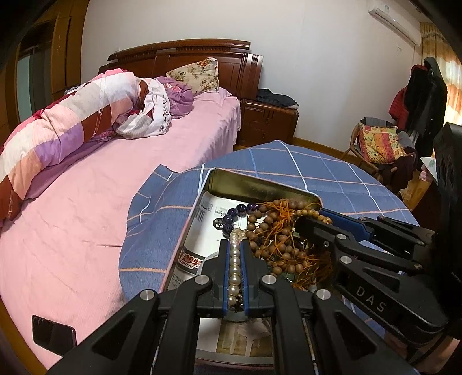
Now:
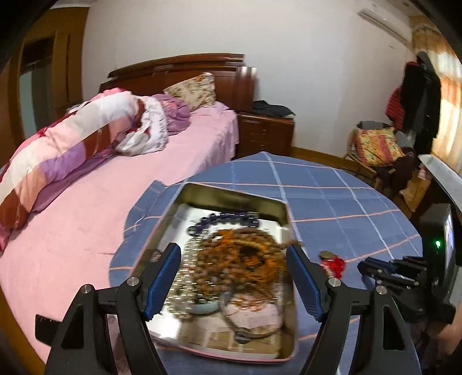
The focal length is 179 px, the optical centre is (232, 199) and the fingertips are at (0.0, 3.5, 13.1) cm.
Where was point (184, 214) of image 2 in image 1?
[209, 204]
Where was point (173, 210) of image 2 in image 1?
[200, 199]
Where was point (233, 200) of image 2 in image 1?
[260, 190]
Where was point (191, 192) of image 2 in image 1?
[216, 180]
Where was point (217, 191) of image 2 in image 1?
[243, 180]
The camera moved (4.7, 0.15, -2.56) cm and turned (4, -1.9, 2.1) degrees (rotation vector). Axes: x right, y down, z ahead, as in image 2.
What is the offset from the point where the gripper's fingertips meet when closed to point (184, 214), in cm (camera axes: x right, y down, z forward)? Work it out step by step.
Match in image 1: (209, 204)
Lens distortion: small
With the camera's turn undone = (209, 204) rotated by (-4, 1.9, -2.1) degrees = (215, 217)
Disparity in x = 215 − 184 = 31 px
Pixels from centre = 215 − 232 = -17 px
Depth = (focal length × move right − pixels from centre × move ahead) / disparity = (179 × 4.7 − (-17) × (-2.56)) / 31 = (841.3 − 43.52) / 31 = 797.78 / 31 = 25.7 cm
Right of the camera ≈ -7.1 cm
Down from the camera ≈ 2.2 cm
Offset = (right, down, depth) − fingertips = (-7.1, 2.2, 25.7) − (0.0, 3.5, 13.1) = (-7.1, -1.3, 12.6) cm
Between the fingers? no
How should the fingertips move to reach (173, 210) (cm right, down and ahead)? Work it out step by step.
Match in image 1: (200, 199)
Lens distortion: small
With the camera's turn undone = (200, 199) rotated by (-4, 1.9, -2.1) degrees = (206, 213)
Disparity in x = 206 − 173 = 33 px
Pixels from centre = 206 − 232 = -26 px
Depth = (focal length × move right − pixels from centre × move ahead) / disparity = (179 × 4.7 − (-26) × (-2.56)) / 33 = (841.3 − 66.56) / 33 = 774.74 / 33 = 23.5 cm
Right of the camera ≈ -8.1 cm
Down from the camera ≈ 1.5 cm
Offset = (right, down, depth) − fingertips = (-8.1, 1.5, 23.5) − (0.0, 3.5, 13.1) = (-8.1, -2.0, 10.4) cm
Between the fingers? no
